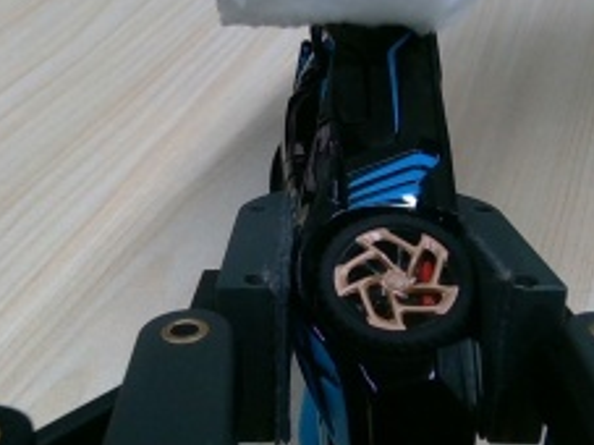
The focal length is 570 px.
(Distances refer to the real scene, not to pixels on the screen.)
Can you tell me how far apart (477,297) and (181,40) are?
200 millimetres

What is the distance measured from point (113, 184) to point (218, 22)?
0.326ft

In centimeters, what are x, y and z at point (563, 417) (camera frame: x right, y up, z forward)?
(3.1, -2.3, 6.6)

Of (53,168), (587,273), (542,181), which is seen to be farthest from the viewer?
(53,168)

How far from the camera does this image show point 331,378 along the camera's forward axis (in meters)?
0.073

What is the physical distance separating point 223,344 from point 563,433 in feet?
0.135

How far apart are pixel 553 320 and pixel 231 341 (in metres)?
0.039

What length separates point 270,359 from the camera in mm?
74

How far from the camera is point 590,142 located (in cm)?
18.1

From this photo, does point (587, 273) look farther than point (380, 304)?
Yes

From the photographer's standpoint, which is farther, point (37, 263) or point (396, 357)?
point (37, 263)

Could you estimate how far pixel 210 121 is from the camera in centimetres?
20.2

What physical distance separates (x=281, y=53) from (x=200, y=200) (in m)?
0.081

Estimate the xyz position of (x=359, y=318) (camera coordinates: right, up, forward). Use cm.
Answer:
(0.8, -1.1, 6.9)

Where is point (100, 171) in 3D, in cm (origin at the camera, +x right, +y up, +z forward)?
(-6.5, 1.7, 19.0)

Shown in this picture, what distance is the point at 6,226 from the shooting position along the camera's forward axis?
0.178 metres

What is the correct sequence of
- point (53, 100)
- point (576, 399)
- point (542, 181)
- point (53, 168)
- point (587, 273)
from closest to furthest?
1. point (576, 399)
2. point (587, 273)
3. point (542, 181)
4. point (53, 168)
5. point (53, 100)

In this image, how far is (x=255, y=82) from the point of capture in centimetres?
21.5

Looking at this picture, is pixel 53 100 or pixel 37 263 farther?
pixel 53 100

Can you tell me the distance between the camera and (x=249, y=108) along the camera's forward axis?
0.205 metres

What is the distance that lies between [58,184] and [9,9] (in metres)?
0.133

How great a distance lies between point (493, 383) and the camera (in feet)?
0.236

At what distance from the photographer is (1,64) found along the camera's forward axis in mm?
237
